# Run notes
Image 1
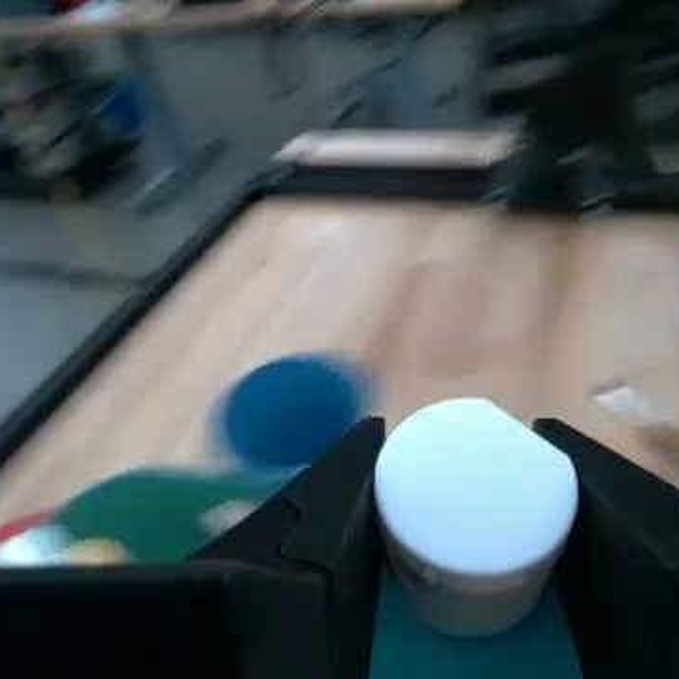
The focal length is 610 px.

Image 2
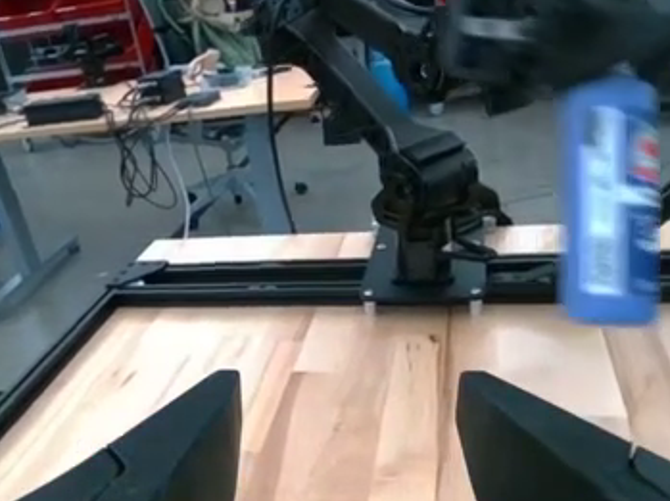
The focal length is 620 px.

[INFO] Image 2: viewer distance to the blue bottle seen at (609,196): 33.3 cm
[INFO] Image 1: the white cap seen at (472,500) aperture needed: 2.5 cm
